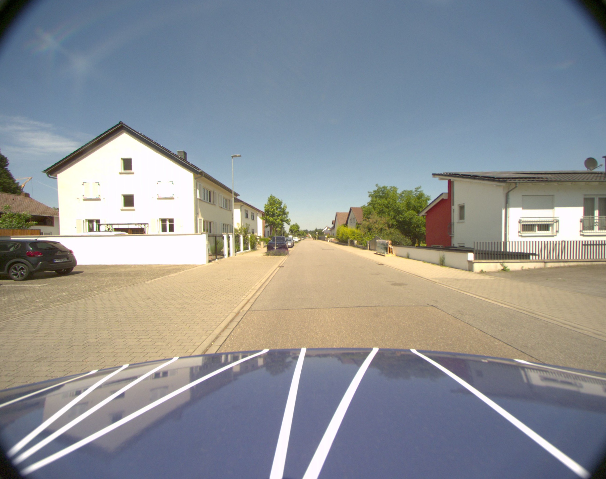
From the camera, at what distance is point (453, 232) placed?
53.7ft

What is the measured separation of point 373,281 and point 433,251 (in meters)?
5.93

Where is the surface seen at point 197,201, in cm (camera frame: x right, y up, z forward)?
(-860, 322, 1716)

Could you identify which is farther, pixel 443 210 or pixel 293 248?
pixel 293 248

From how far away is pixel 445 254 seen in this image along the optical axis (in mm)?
10675

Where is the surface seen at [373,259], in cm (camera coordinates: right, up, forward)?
(489, -123, 1493)

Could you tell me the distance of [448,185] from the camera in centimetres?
1644

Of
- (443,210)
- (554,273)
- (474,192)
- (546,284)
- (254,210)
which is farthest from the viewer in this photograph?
(254,210)

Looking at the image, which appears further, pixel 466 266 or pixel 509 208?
pixel 509 208

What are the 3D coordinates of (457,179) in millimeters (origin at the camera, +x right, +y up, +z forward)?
(10573, 4288, 14670)

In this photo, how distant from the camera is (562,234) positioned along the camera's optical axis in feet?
38.6

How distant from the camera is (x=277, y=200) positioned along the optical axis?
1913 cm

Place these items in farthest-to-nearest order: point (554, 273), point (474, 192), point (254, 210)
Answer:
point (254, 210), point (474, 192), point (554, 273)

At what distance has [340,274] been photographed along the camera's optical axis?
359 inches

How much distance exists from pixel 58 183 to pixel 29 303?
1718 centimetres

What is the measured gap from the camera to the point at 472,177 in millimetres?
13713

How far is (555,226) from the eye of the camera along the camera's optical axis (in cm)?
1175

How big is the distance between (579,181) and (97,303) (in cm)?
2121

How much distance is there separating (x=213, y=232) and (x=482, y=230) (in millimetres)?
20825

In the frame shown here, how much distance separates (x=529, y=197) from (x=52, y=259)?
2263 centimetres

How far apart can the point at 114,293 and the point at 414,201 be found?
1416 inches

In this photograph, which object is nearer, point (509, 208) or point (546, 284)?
point (546, 284)

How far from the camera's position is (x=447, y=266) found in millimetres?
10486
